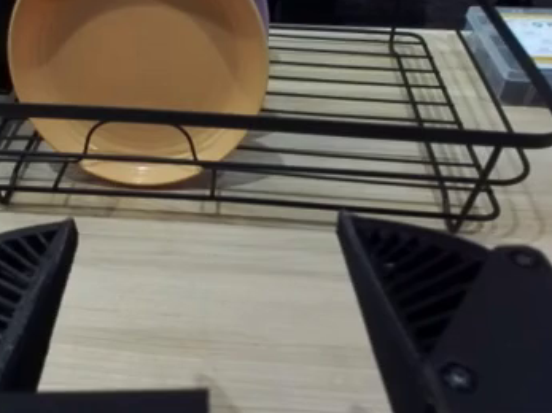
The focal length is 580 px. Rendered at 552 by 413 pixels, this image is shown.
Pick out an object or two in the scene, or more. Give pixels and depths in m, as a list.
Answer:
- rack (382, 96): 0.540 m

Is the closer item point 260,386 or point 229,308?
point 260,386

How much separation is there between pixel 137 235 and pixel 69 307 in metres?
0.069

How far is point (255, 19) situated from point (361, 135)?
0.103 meters

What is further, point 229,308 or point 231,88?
point 231,88

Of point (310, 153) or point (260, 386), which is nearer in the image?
point (260, 386)

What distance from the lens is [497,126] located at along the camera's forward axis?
519 millimetres

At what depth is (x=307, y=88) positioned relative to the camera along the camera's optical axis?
0.541 metres

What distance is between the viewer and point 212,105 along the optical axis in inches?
15.94

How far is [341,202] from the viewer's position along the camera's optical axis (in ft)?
1.406

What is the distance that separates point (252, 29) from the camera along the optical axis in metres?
0.373

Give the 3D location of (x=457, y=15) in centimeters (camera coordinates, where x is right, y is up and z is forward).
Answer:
(81.8, 87.9, 273.7)

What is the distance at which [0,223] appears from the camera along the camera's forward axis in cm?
38.5

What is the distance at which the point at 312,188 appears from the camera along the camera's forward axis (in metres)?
0.438

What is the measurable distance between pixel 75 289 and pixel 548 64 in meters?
0.438

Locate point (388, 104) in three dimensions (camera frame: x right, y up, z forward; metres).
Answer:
(0.099, 0.092, 0.532)

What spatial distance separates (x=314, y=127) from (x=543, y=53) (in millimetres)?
315

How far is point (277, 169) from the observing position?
0.422m
